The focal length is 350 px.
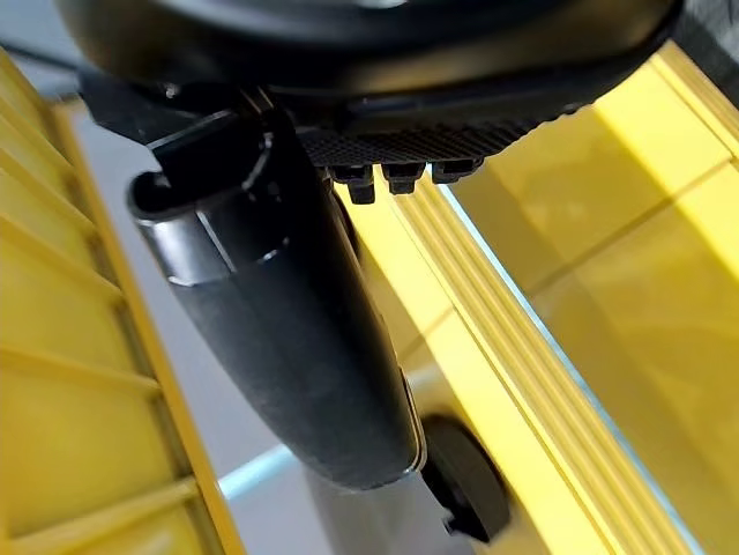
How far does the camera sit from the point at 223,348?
0.062 meters

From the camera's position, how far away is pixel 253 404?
0.241 ft

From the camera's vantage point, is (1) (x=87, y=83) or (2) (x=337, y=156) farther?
(2) (x=337, y=156)

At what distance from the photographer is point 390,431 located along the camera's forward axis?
87mm

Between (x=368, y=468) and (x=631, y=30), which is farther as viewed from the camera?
(x=368, y=468)

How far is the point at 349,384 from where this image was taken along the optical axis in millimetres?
70

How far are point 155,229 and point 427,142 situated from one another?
0.048 metres

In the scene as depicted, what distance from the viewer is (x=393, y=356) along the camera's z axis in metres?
0.084

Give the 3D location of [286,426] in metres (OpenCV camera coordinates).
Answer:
(-0.018, 0.030, 0.075)

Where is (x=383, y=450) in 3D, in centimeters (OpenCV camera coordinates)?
(0.4, 4.1, 8.9)

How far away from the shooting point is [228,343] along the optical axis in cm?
6.1

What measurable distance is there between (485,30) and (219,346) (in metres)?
0.063

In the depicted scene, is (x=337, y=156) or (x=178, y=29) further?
(x=337, y=156)

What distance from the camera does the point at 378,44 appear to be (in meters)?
0.046

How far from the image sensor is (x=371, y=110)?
0.175ft

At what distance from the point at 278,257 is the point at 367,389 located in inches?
1.43

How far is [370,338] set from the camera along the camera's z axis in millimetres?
71

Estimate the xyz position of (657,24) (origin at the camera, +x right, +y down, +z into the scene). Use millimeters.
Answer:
(40, -37, 48)

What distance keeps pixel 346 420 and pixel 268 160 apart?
0.055 m

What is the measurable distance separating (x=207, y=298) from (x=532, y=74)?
58 mm

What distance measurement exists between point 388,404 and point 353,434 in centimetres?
1.0
